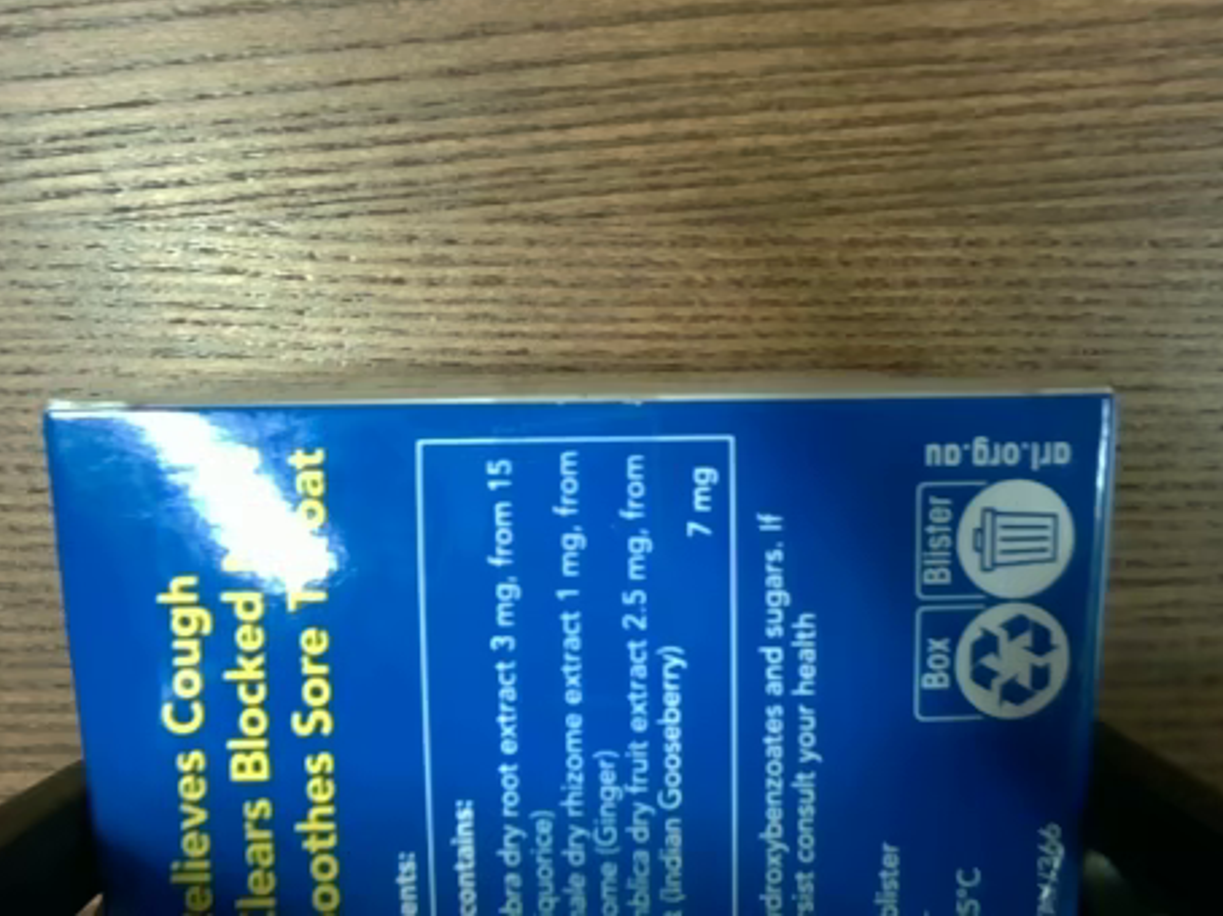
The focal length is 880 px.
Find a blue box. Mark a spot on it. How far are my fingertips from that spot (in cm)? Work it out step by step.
Where the fingertips would meet: at (623, 742), depth ~ 9.5 cm
Blue box: at (634, 650), depth ~ 6.6 cm
Ahead = object depth - fingertip depth = 6.6 - 9.5 = -2.9 cm
Right of the fingertips ~ 0.1 cm
Down from the fingertips ~ -1.7 cm
Total distance = sqrt(ahead**2 + right**2 + down**2) = sqrt((-2.9)**2 + 0.1**2 + (-1.7)**2) = 3.4 cm
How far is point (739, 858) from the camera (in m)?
0.068
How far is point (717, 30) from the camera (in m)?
0.090
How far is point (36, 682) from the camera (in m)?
0.099
